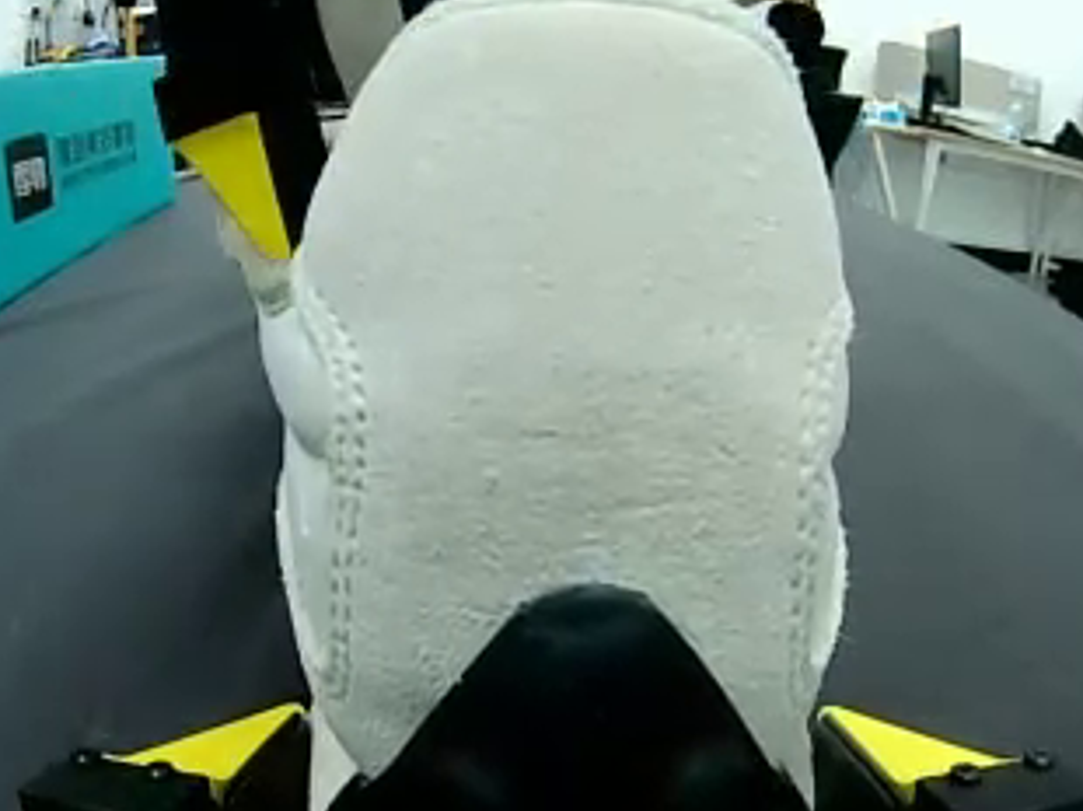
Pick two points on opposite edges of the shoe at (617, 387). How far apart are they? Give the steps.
True size: about 6.1 cm
Edge pixels: (280, 411), (848, 371)
Size in the image = sqrt((848 - 280)^2 + (411 - 371)^2) = 569 px
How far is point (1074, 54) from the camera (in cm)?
291.2
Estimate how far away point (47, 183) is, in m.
0.41
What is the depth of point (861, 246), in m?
0.48
